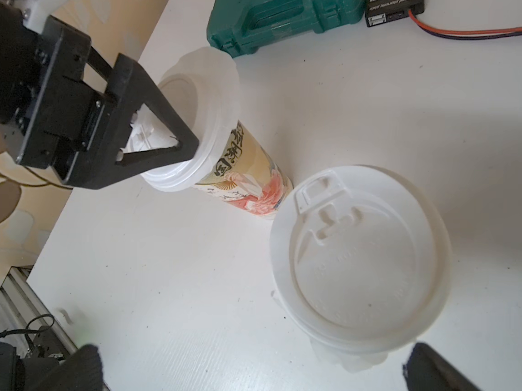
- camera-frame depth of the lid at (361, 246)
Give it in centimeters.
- 14.9 cm
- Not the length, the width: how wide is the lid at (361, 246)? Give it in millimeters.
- 81 mm
